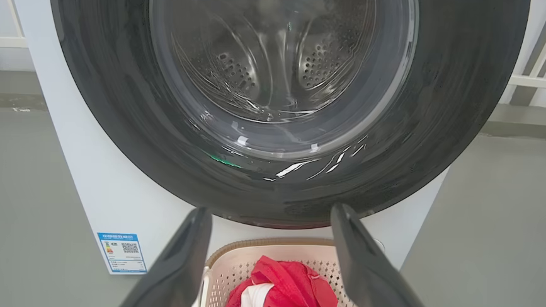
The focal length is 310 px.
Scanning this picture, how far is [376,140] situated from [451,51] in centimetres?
14.8

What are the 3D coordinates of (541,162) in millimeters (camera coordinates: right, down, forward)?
(1197, 35, 1285)

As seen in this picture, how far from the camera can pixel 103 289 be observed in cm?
55.7

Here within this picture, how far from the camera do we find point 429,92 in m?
0.409

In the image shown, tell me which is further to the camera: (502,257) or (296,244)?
(502,257)

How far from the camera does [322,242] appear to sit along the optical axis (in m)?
0.559

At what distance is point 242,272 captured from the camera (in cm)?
53.0

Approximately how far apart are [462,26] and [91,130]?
49.5 cm

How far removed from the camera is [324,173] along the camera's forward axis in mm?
469

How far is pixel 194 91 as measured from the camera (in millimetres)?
430

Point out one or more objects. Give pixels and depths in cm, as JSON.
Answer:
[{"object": "steel drum", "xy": [320, 61], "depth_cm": 45.0}]

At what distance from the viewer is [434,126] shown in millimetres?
418

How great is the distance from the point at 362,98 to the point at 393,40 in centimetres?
8.7

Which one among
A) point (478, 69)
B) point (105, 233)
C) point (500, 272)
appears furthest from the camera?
point (500, 272)

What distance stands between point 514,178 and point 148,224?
134.3 cm

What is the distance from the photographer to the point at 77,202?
28.68 inches

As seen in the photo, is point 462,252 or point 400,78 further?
point 462,252

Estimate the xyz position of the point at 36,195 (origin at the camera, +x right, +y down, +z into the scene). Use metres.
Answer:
(-0.576, 0.102, 0.733)
